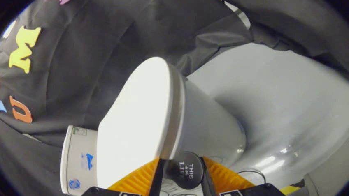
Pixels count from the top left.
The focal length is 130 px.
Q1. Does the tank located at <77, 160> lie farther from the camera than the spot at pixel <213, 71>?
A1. no

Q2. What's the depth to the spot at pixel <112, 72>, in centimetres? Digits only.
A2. 86.0

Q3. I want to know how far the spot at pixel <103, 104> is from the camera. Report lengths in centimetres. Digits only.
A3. 100.8

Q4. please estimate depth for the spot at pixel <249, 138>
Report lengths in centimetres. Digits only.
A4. 44.2

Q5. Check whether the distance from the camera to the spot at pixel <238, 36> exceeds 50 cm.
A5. yes

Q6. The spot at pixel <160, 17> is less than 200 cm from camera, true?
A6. yes

